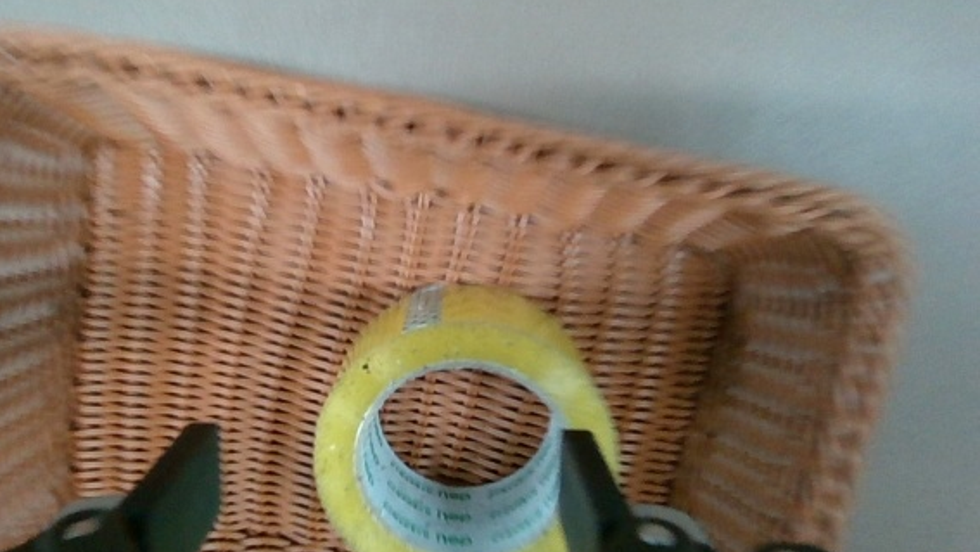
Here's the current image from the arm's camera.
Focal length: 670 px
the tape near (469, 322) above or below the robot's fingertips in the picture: above
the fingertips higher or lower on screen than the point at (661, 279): lower
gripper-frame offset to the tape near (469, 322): right by 23 millimetres, up by 19 millimetres, forward by 79 millimetres
